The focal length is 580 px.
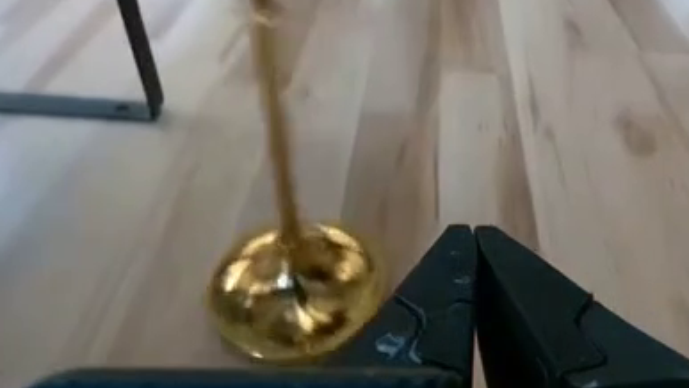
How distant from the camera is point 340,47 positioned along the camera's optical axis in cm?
37.6

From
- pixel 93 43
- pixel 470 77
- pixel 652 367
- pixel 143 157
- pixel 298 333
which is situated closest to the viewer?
pixel 652 367

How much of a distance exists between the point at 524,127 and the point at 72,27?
29.9 cm

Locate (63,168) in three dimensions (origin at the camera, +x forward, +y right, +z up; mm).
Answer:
(292, -131, 13)

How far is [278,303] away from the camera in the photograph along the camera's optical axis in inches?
8.57

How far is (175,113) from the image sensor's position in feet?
1.062

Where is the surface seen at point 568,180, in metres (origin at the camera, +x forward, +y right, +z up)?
(0.274, 0.111, 0.006)

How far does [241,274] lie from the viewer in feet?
0.746

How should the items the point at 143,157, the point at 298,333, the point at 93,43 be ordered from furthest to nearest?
the point at 93,43 → the point at 143,157 → the point at 298,333

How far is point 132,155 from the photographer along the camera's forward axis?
0.297 m

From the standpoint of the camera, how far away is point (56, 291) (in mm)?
237

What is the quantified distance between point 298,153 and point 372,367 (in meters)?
0.240

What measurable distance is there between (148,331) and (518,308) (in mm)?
180

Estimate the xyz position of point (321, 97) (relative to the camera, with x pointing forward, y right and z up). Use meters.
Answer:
(0.334, -0.012, 0.056)

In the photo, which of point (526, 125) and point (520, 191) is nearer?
point (520, 191)

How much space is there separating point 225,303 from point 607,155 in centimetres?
20.2

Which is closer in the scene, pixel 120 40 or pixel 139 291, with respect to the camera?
pixel 139 291

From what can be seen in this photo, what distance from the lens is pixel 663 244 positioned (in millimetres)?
241

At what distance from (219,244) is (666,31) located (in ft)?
1.145

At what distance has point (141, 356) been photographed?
214 millimetres

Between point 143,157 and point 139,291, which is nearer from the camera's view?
point 139,291

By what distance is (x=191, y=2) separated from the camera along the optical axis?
42.3 cm
